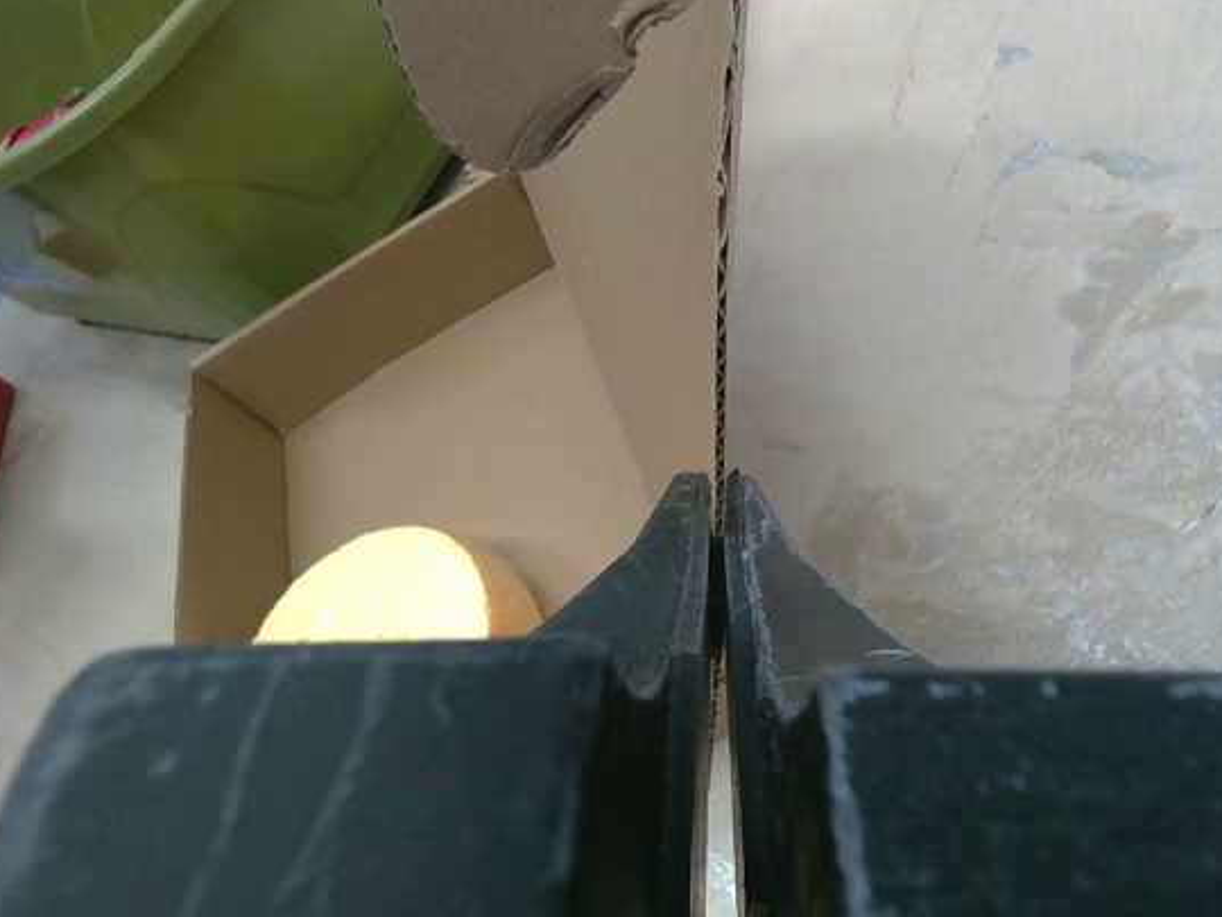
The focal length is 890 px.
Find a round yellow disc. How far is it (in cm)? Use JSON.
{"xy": [399, 583], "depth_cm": 31.6}
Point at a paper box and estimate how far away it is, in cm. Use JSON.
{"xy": [498, 379], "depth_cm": 42.1}
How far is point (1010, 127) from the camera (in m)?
0.385
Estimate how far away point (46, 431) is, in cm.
55.9
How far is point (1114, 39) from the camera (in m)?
0.392
